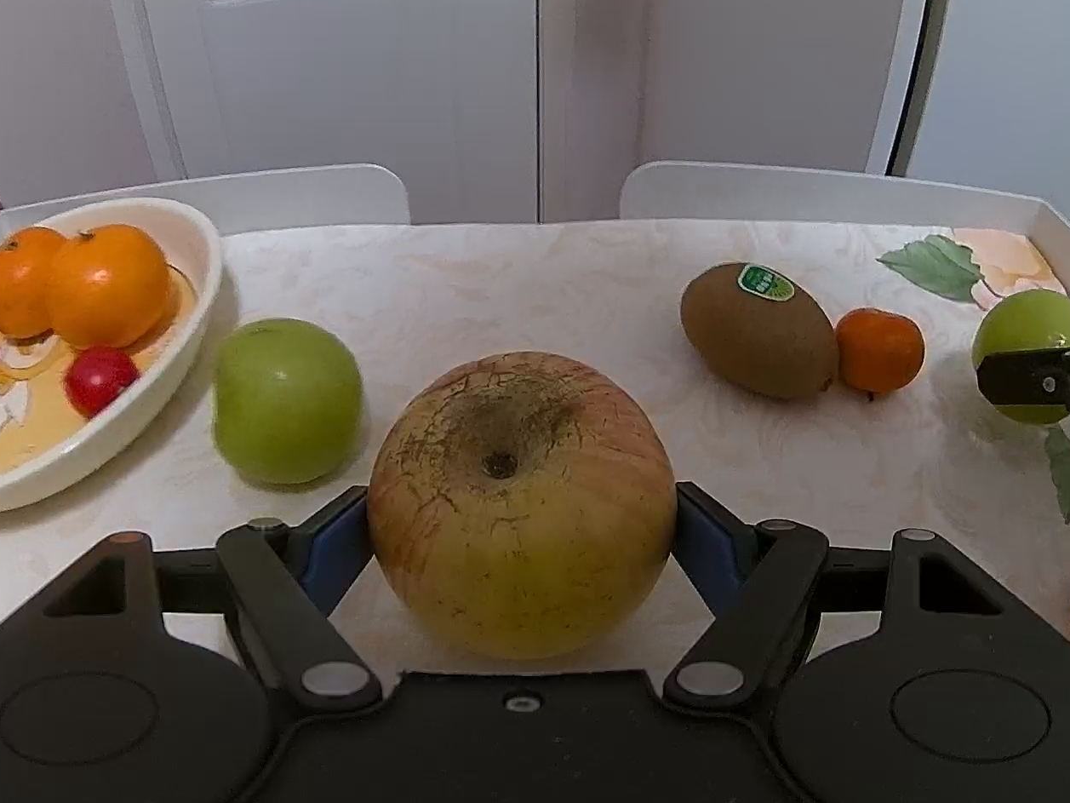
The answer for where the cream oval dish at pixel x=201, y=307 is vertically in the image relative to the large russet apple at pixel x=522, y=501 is up.
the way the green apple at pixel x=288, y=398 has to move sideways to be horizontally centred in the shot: right.
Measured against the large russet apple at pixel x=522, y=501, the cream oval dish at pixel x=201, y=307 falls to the left in the image.
